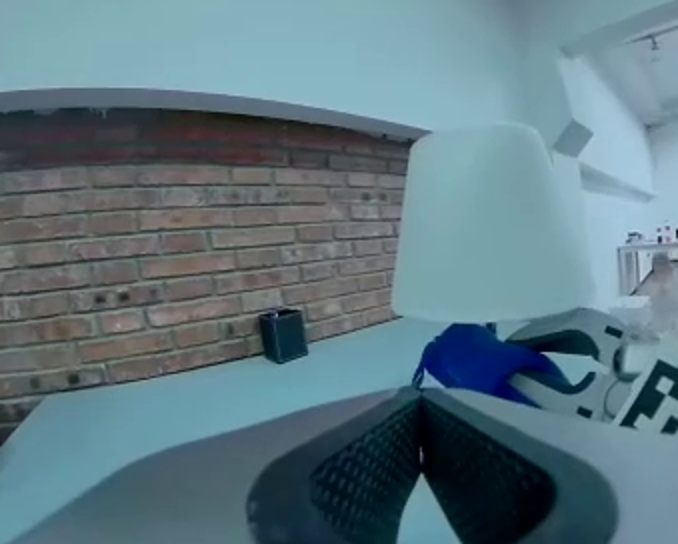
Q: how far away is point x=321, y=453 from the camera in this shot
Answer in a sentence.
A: It's about 7.4 cm away.
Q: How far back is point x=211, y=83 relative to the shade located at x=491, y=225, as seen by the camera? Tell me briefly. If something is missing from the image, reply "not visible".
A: By about 45.5 cm.
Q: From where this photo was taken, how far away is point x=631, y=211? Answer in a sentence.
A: Its depth is about 268.7 cm.
